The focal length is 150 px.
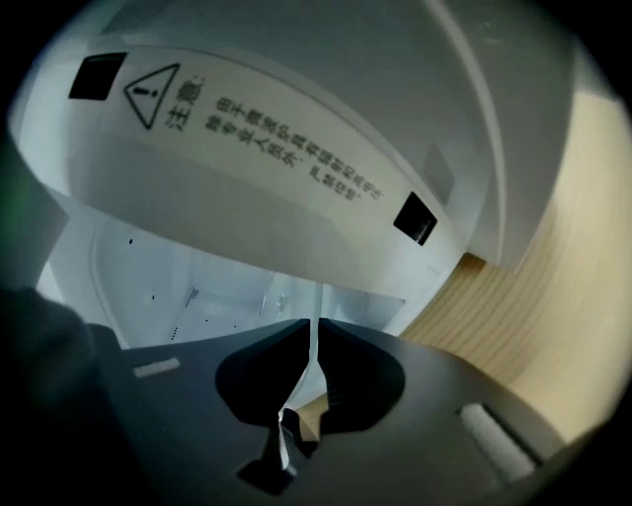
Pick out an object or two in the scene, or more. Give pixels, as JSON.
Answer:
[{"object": "warning label", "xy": [266, 148]}]

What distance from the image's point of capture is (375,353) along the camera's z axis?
60 mm

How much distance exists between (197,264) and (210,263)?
27 millimetres

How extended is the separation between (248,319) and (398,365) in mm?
341

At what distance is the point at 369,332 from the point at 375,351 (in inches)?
0.82

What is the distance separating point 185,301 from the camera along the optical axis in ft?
0.783

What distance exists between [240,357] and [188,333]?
0.291 metres

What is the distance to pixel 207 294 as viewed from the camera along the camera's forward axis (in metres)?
0.278

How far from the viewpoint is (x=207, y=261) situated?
25.1 centimetres

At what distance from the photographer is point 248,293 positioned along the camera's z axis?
1.014 feet

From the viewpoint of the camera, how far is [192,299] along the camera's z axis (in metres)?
0.255

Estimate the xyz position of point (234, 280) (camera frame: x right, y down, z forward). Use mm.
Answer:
(-171, 66, 286)

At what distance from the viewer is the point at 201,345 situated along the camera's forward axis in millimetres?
54

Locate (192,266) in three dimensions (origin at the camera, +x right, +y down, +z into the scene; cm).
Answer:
(-23.9, 3.4, 23.8)

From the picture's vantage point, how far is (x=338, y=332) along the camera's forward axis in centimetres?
8.1
